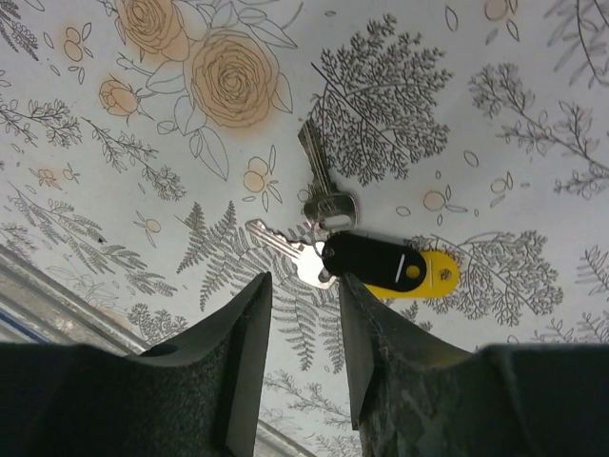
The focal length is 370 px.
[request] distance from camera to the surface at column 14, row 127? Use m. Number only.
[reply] 0.189
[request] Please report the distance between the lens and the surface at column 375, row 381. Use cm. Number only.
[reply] 6.7
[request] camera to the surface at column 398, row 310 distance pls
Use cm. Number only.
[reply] 19.2
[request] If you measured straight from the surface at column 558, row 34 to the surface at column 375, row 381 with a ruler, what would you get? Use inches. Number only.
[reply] 5.1
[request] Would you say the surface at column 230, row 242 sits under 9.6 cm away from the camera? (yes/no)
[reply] No
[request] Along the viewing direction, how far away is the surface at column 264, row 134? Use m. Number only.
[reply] 0.162
